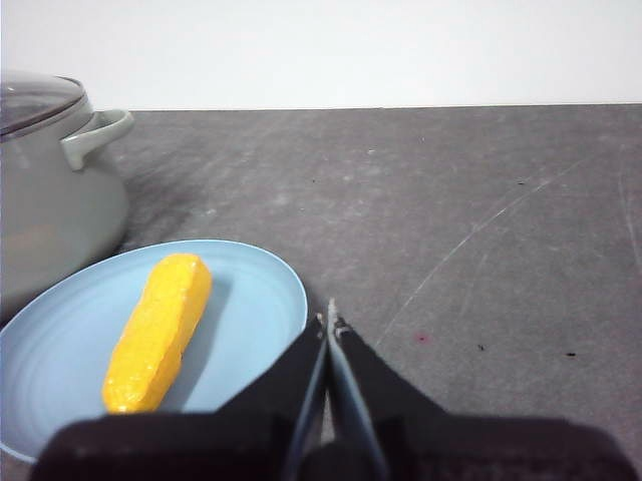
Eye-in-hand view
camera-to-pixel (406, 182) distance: 50 centimetres
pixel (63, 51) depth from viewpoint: 81 centimetres
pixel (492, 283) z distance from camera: 34 centimetres
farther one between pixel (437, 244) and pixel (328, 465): pixel (437, 244)
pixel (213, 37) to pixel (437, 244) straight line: 56 centimetres
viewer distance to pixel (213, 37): 75 centimetres
